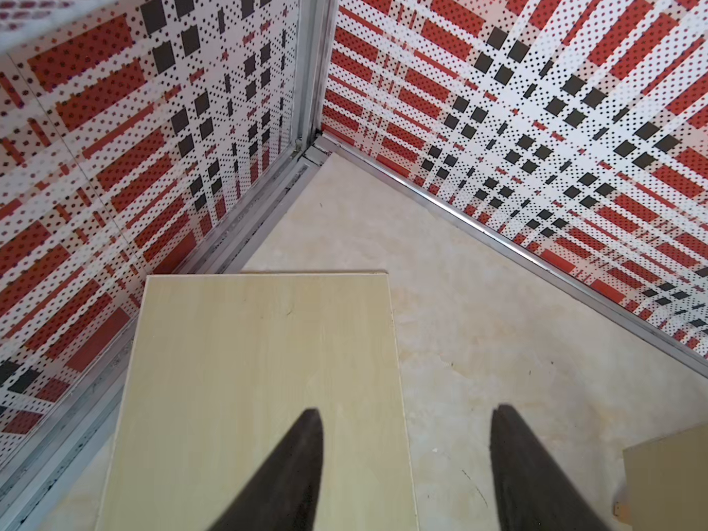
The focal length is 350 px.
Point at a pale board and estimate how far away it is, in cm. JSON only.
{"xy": [254, 348], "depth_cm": 41.5}
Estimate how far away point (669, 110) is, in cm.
41.2
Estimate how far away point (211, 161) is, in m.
0.429
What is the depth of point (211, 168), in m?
0.436
